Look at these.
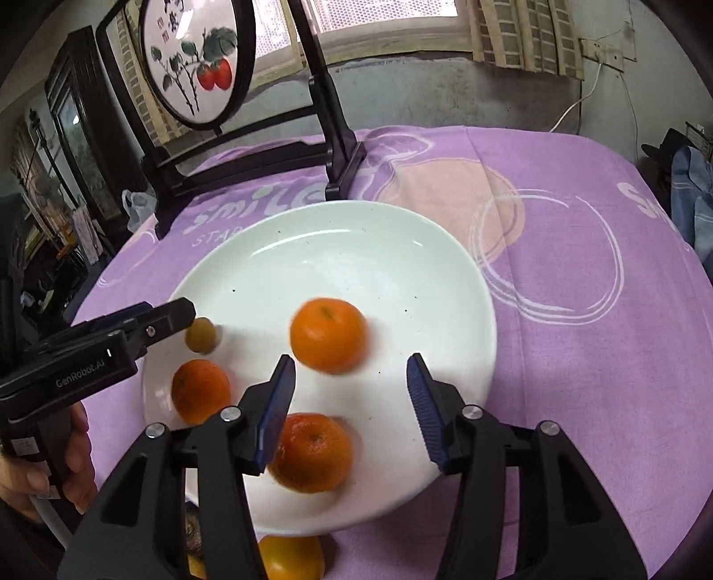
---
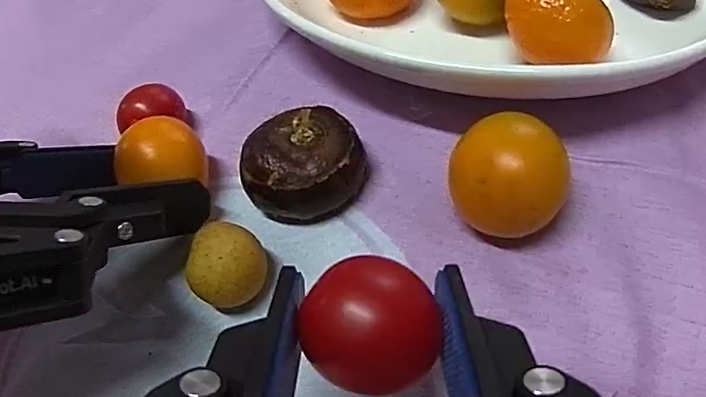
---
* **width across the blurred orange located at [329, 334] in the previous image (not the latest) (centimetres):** 5
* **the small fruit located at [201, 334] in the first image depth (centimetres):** 19
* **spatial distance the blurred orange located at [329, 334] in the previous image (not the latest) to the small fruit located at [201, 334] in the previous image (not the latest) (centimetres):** 11
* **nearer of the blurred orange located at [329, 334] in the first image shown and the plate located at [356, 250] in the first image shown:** blurred orange
